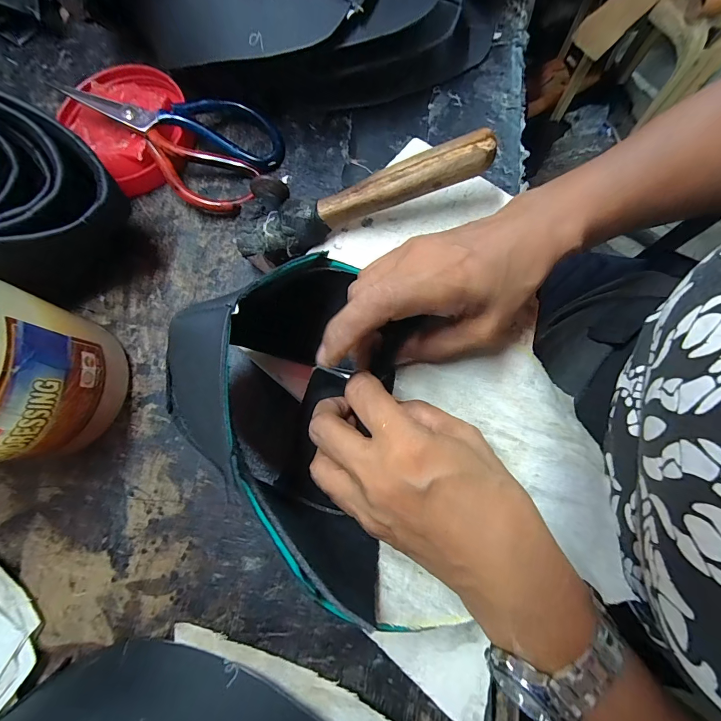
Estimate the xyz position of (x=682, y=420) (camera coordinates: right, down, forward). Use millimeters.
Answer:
(139, 26, 154)

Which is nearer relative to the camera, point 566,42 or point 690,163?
point 690,163

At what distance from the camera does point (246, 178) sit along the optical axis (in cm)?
31.7

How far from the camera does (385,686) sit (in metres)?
0.226

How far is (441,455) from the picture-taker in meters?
0.158

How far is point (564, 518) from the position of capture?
0.214 metres

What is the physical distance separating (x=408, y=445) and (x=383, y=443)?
0.038ft

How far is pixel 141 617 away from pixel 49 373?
178 millimetres

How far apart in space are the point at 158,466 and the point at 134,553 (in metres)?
0.061

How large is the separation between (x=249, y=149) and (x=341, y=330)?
0.832ft

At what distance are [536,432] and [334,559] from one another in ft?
0.471

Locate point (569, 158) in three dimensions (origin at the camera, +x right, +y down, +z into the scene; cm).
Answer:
(68.5, -66.3, 116.9)

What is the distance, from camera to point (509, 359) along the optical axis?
9.35 inches

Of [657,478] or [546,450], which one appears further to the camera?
[546,450]

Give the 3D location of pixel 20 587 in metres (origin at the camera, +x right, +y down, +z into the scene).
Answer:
(-0.241, 0.161, 0.253)

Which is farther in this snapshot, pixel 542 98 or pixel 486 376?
pixel 542 98

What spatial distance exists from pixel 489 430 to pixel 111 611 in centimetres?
28.9

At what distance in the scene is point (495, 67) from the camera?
12.72 inches

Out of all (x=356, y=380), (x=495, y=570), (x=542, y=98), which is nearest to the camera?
(x=495, y=570)

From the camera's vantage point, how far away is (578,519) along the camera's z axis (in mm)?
213

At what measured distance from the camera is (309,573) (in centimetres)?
14.8

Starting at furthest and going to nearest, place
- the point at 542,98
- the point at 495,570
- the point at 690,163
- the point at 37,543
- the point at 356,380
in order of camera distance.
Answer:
the point at 542,98
the point at 37,543
the point at 690,163
the point at 356,380
the point at 495,570

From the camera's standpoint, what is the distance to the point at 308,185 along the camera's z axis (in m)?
0.314
